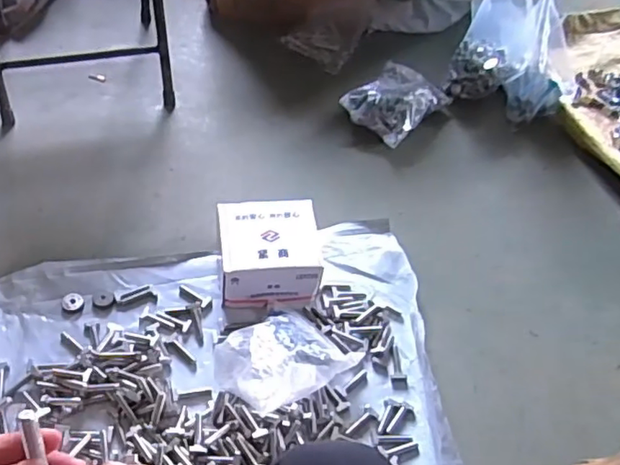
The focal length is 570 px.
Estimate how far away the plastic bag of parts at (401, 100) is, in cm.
109.9
